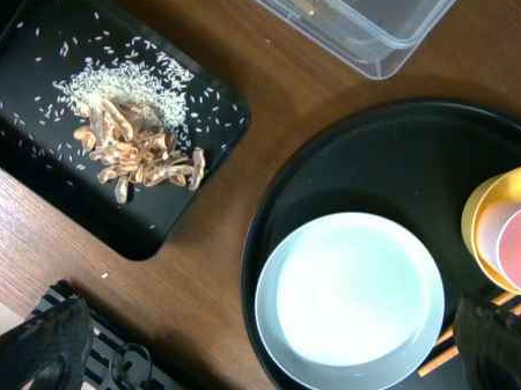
<question>how far to the shallow black rectangular tray at [32, 12] from gripper tips in each direction
Measure in centimeters.</question>
<answer>The shallow black rectangular tray at [32, 12] is 24.6 centimeters left, 6.2 centimeters up and 34.0 centimeters forward.</answer>
<question>remaining gripper advance to the small black tray at [397, 163], in centimeters?</question>
<answer>The small black tray at [397, 163] is 28.1 centimeters ahead.</answer>
<question>Right or left: which way to slide the gripper toward the small black tray at [397, 163]?</question>
<answer>Right, judging by the image.</answer>
